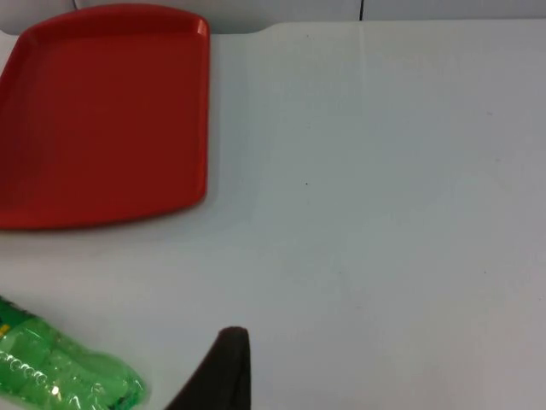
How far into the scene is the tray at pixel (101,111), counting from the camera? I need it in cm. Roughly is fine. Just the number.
61
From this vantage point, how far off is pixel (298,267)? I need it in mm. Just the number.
463
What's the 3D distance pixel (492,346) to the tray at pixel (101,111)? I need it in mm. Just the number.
480
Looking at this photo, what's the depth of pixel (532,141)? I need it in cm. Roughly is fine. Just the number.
56
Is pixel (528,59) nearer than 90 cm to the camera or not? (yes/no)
Yes.
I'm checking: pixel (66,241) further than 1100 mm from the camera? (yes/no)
No.
